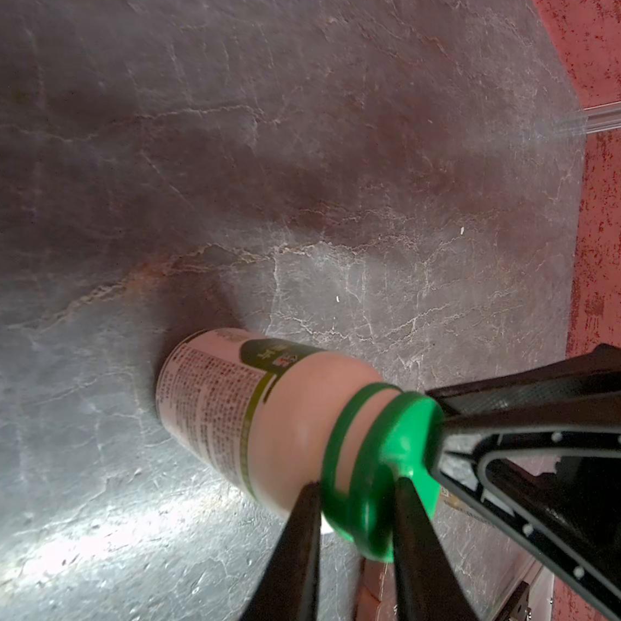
Interpolating halfway from the green cap @ 399,442 toward the white bottle @ 286,412, is the new point to the right or left of where you started?
Left.
Which of the white bottle @ 286,412 or the green cap @ 399,442 could be slid right, as the camera sees it, without getting any closer to the other?
The green cap.
